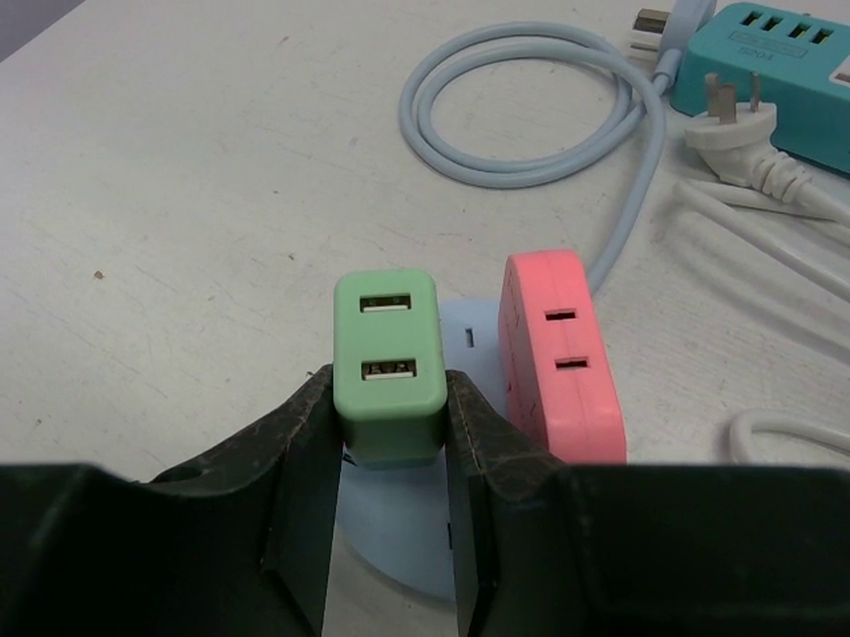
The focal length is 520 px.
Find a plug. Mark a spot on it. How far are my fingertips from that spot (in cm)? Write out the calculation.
Where the fingertips would meet: pixel (396, 382), depth ≈ 14.9 cm
Plug: pixel (391, 392), depth ≈ 11.6 cm
Ahead = object depth - fingertip depth = 11.6 - 14.9 = -3.3 cm
Right of the fingertips ≈ 0.0 cm
Down from the fingertips ≈ -0.1 cm
Straight-line distance = √(ahead² + right² + down²) = √((-3.3)² + 0.0² + (-0.1)²) = 3.3 cm
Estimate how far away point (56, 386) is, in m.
0.242
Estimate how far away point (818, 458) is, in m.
0.177
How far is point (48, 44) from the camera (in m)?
0.404
